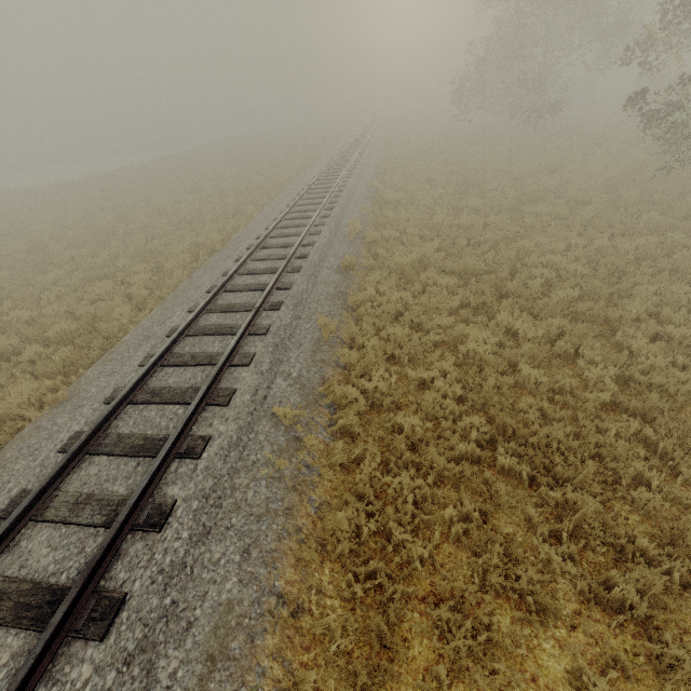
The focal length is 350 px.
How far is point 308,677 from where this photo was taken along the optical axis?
3484 millimetres

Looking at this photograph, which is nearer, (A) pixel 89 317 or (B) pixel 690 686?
(B) pixel 690 686

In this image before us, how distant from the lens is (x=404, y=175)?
20.4m

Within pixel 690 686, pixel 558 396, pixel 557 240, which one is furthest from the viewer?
pixel 557 240

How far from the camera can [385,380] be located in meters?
6.72

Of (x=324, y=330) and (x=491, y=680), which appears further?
(x=324, y=330)

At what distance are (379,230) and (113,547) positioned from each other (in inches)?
493

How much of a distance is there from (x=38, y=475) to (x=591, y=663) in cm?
755

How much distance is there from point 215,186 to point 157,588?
84.7 ft

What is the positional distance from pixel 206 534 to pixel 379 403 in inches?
137

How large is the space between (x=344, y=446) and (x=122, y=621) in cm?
322

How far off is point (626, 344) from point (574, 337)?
86cm

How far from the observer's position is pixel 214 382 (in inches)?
256

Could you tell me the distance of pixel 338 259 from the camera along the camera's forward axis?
36.9 feet

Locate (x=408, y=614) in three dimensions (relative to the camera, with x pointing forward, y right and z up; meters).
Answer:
(3.79, 0.69, -2.95)

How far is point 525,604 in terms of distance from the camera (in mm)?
3922

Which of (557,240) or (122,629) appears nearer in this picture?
(122,629)

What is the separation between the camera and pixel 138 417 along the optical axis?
6.10 m

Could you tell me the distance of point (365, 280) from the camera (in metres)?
10.4

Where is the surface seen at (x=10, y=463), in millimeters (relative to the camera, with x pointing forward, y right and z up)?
(5762, -5591, -1972)

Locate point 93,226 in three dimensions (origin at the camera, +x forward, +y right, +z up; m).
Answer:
(19.00, -13.86, 6.56)

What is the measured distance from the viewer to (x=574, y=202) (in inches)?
583

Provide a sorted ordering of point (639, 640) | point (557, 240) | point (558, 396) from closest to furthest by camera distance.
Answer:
point (639, 640)
point (558, 396)
point (557, 240)
